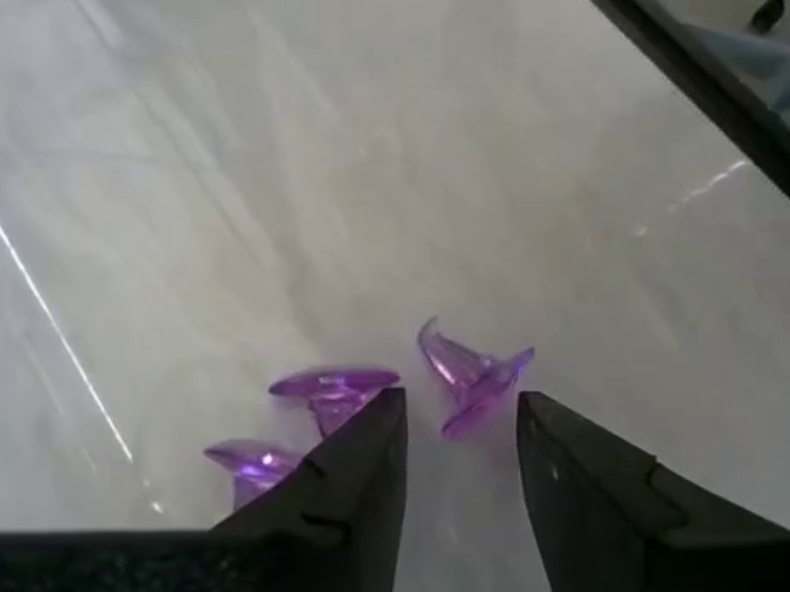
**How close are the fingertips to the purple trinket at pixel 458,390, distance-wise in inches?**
0.2

